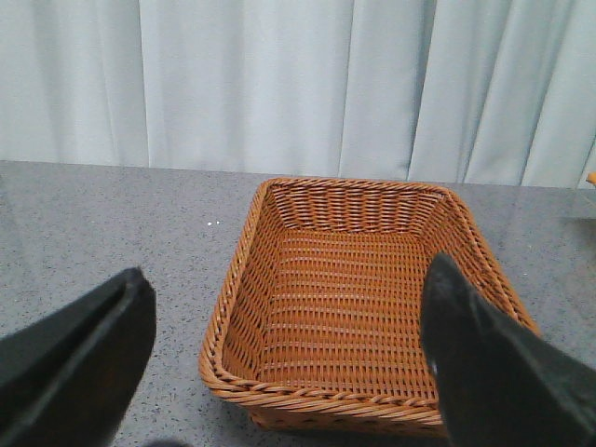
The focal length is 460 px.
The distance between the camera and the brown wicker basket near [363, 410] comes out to 272 mm.
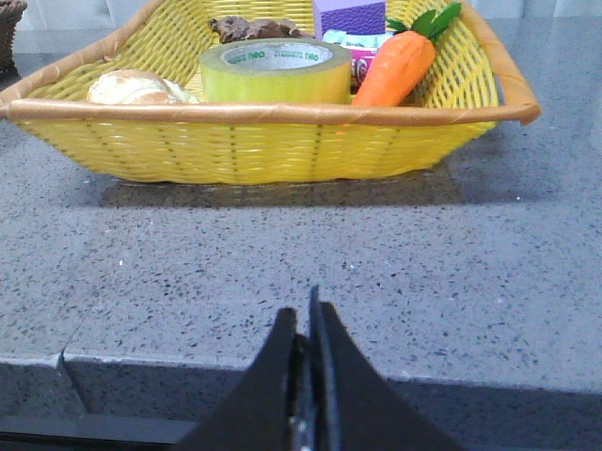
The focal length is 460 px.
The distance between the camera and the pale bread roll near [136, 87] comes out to 284 mm.
